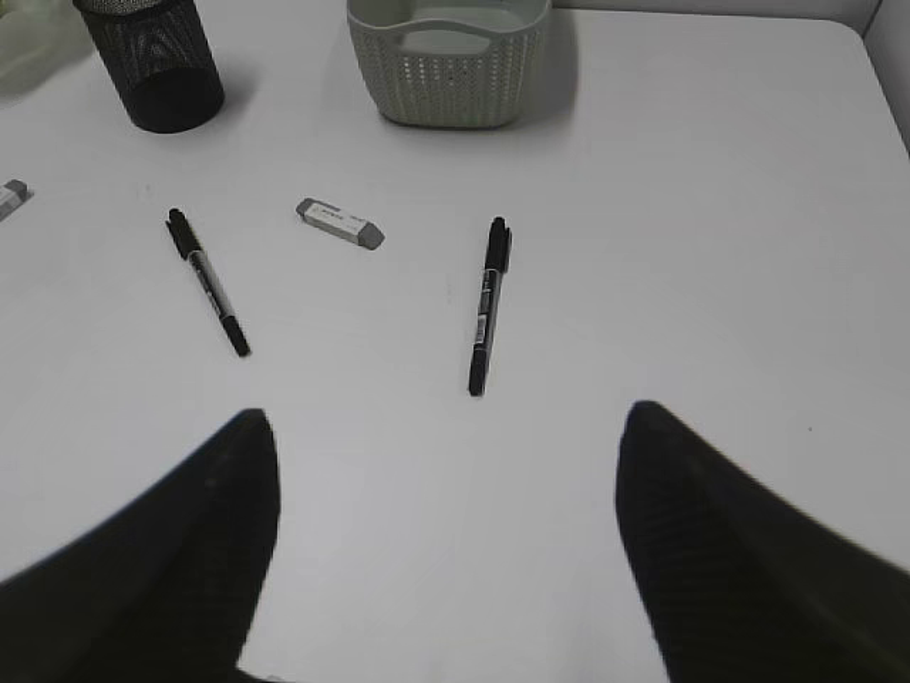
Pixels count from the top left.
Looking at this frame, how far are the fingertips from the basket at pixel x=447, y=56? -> 415 mm from the fingertips.
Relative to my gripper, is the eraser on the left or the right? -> That's left.
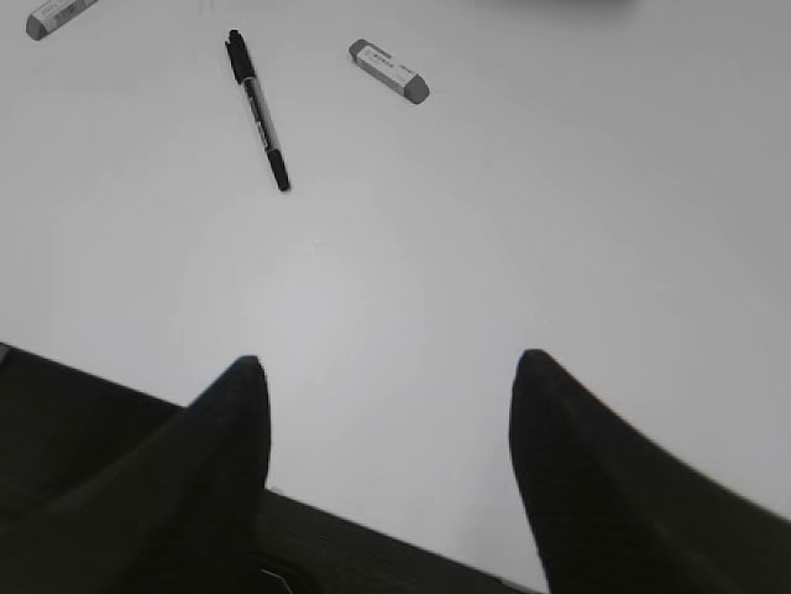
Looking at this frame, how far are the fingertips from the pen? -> 333 mm from the fingertips.
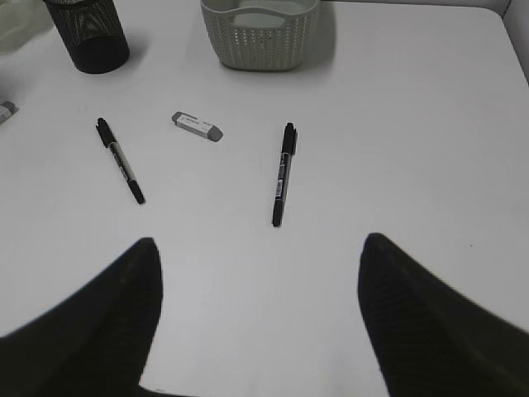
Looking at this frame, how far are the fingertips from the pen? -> 312 mm from the fingertips.
